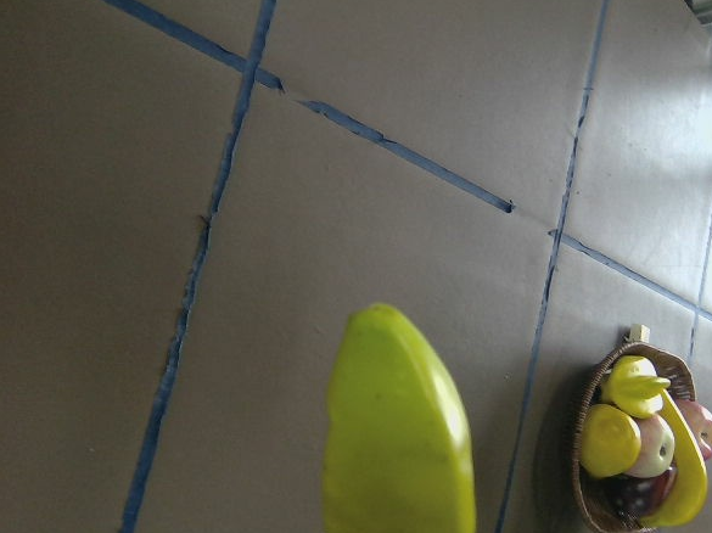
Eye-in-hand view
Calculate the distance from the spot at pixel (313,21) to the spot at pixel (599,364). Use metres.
0.473 metres
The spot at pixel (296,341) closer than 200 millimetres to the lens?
no
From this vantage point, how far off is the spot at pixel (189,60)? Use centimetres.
37.0 centimetres
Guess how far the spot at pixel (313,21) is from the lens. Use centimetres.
42.4 centimetres
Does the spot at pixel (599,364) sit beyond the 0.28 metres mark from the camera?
yes
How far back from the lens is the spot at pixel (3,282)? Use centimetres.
31.6 centimetres
